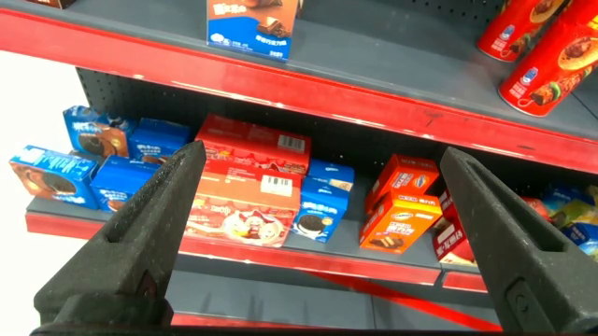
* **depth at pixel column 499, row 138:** 37.9 centimeters.
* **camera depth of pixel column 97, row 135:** 66.7 centimeters.
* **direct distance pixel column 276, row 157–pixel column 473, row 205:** 54.1 centimeters.
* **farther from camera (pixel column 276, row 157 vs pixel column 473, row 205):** Pixel column 276, row 157.
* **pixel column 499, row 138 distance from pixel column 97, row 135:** 75.1 centimeters.
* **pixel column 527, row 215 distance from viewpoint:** 8.9 centimeters.
